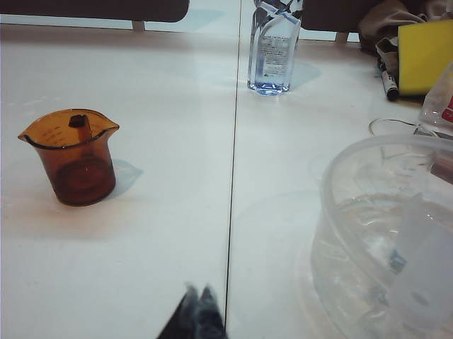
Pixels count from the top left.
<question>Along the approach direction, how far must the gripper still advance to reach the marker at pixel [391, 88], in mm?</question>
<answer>about 367 millimeters</answer>
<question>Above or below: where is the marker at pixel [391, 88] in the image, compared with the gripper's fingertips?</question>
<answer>above</answer>
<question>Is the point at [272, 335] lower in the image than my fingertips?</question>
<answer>yes</answer>
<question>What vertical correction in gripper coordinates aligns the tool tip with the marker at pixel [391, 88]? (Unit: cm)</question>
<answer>5.3 centimeters down</answer>
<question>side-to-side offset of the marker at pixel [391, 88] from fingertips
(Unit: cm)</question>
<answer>21.6 centimeters to the right</answer>
